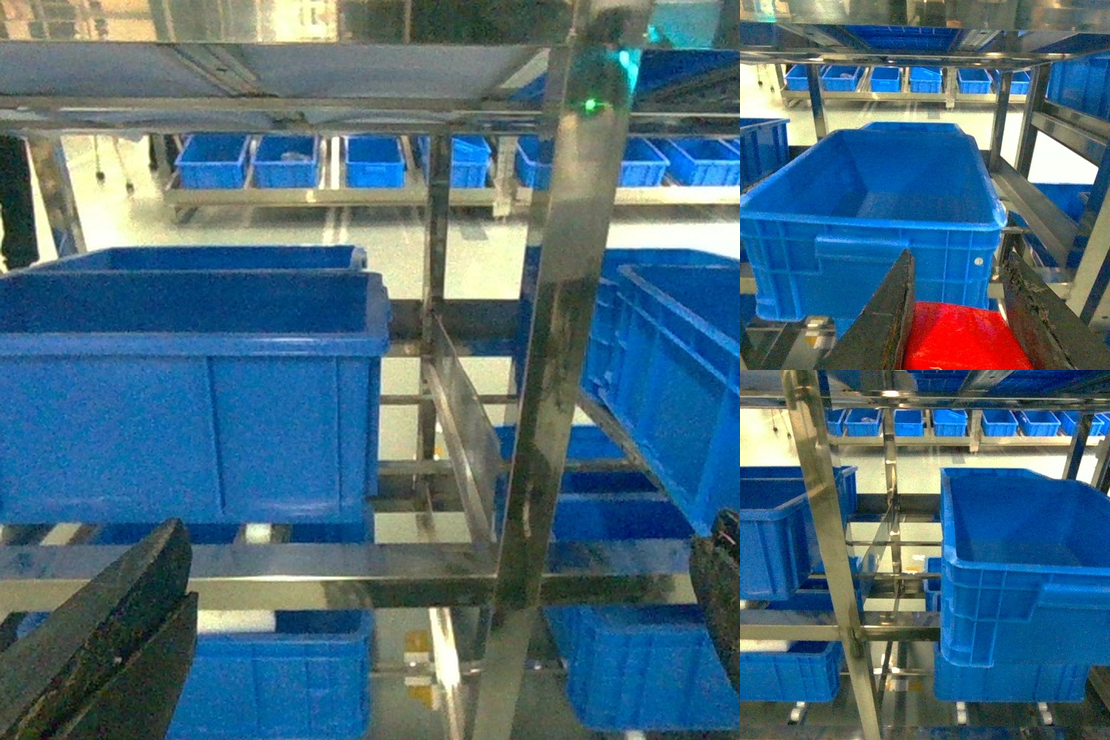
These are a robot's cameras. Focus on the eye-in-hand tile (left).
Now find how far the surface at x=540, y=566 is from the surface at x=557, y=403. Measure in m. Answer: 0.146 meters.
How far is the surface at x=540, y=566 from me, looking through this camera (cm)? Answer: 46.7 centimeters.
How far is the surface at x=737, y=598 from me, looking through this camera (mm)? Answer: 88 millimeters.
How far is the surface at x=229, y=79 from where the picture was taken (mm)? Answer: 497 millimeters.
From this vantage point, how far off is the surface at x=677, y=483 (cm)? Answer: 54.6 centimeters.
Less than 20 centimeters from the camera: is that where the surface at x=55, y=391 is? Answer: No.
